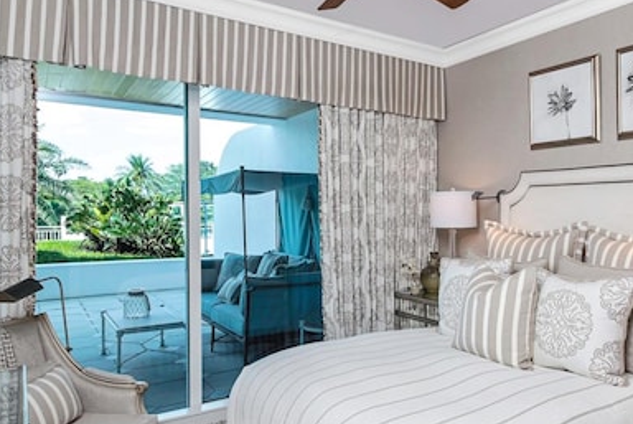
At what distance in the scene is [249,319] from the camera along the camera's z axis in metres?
3.77

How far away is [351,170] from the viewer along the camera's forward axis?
12.9 ft

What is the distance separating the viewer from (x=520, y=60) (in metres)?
3.58

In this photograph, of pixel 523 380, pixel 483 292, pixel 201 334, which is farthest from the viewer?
pixel 201 334

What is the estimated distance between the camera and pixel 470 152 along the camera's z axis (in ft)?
13.2

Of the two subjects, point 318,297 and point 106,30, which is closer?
point 106,30

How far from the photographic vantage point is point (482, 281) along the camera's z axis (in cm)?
260

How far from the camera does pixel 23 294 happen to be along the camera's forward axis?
2.42m

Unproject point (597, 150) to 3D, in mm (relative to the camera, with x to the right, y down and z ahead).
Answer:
(1777, -386, 3080)

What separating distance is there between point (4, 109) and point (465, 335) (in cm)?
262

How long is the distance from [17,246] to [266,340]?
1684 mm

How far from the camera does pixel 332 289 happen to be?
12.6ft

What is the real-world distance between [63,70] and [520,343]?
113 inches

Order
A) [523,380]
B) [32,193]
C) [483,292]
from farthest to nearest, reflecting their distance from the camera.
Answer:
[32,193] > [483,292] > [523,380]

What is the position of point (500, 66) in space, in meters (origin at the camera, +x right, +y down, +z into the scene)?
(1.38, -1.09, 3.74)

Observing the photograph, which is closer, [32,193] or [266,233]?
[32,193]

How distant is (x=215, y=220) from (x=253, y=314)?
2.42 feet

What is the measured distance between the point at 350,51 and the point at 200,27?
3.63 feet

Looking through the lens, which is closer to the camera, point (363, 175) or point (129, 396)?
point (129, 396)

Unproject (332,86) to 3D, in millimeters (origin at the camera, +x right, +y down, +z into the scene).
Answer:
(129, -911, 3770)

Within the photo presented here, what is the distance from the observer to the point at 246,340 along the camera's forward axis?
3763 millimetres

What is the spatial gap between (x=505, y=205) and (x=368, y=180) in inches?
41.4

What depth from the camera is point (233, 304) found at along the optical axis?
372 centimetres
